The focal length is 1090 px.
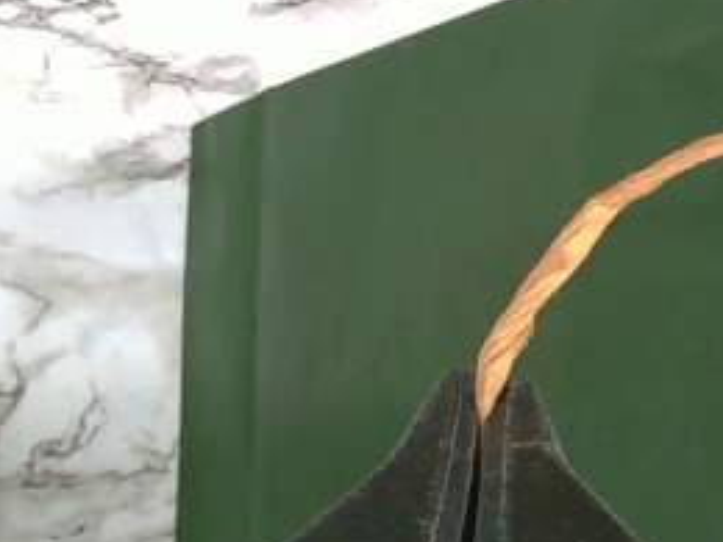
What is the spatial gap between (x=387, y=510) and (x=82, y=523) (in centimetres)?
30.7

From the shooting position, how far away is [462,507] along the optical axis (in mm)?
97

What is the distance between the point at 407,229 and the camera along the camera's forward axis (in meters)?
0.261

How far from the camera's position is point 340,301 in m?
0.284

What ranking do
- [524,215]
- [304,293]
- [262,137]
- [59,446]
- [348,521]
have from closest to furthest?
[348,521] → [524,215] → [304,293] → [262,137] → [59,446]

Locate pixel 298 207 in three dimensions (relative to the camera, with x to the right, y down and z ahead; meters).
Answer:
(-0.016, -0.018, 0.307)

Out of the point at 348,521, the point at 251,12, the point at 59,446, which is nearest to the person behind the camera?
the point at 348,521

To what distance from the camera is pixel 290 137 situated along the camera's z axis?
314 mm

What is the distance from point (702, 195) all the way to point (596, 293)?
0.029 meters

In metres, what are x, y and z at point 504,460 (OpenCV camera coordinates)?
(0.014, 0.019, 0.108)

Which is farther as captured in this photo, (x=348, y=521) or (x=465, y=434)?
(x=465, y=434)

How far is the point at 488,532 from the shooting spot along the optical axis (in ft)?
0.295

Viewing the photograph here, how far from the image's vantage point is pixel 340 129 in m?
0.291

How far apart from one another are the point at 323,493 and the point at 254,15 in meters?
0.210

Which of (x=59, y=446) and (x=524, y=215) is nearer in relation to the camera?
(x=524, y=215)

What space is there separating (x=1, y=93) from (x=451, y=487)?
31.4 centimetres

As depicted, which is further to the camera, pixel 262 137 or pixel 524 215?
pixel 262 137

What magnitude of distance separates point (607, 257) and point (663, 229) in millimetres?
14

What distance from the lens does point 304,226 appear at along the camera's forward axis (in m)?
0.303

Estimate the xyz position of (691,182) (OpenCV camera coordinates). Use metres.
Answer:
(0.057, -0.016, 0.184)

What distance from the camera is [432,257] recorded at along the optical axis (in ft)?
0.822

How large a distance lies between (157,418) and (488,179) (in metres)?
0.200

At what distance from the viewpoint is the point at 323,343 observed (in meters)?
0.288
